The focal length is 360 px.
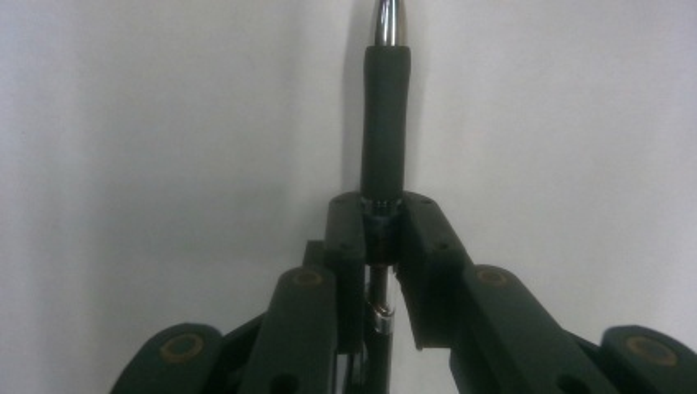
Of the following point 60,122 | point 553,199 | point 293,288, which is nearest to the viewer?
point 293,288

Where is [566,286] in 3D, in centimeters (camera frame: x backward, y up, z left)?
(-13.2, -3.3, -8.1)

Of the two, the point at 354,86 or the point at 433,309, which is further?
the point at 354,86

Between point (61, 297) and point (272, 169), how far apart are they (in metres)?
0.080

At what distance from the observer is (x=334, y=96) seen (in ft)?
0.347

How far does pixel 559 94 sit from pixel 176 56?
11.6 centimetres

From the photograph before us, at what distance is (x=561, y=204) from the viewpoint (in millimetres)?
123

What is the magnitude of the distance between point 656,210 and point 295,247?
0.129 m

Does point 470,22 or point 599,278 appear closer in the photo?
point 470,22

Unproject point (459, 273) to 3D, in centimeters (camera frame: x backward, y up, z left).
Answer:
(-7.0, -1.5, -2.2)

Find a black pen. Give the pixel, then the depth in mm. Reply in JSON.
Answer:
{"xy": [383, 123], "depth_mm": 84}

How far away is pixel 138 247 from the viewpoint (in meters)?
0.112

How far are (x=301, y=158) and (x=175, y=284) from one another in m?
0.059

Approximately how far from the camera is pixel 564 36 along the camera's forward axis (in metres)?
0.108

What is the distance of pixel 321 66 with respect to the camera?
10.3 centimetres

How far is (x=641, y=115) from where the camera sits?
11.7 centimetres

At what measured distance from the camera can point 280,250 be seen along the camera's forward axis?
11.7 cm

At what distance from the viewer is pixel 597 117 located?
0.116 metres
